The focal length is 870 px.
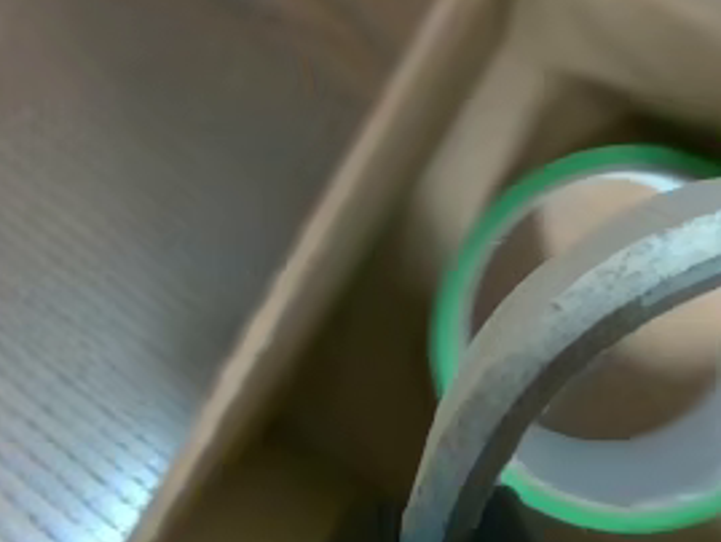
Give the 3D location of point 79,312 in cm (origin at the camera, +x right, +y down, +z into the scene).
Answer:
(-8.3, 1.2, 26.9)

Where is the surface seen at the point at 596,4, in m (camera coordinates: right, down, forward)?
(0.046, -0.051, 0.162)

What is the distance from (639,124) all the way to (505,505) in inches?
6.87

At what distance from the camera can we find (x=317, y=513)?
0.747 ft

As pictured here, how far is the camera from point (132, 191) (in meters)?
0.263

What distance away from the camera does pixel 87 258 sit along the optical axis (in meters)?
0.267

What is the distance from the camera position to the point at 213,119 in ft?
0.843

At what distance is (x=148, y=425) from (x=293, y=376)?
49 mm

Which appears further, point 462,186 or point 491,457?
point 462,186

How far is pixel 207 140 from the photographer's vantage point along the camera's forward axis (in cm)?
25.8

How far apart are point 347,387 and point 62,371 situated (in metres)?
0.086

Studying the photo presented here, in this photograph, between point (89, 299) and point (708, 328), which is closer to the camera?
point (708, 328)

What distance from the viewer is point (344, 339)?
257mm

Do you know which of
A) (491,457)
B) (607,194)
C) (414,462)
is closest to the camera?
(491,457)

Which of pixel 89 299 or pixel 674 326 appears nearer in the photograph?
pixel 674 326

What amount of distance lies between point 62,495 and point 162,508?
4.88 inches

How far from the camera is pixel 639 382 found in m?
0.245

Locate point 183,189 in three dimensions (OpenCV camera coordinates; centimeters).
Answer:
(-5.1, -2.4, 26.0)

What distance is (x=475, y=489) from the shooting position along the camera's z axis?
8.1 centimetres

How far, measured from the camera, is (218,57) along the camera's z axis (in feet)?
0.836

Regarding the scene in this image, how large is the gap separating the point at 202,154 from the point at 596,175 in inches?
4.62

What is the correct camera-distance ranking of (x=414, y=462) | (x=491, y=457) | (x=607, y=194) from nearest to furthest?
(x=491, y=457) < (x=607, y=194) < (x=414, y=462)

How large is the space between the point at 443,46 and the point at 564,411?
13.4cm
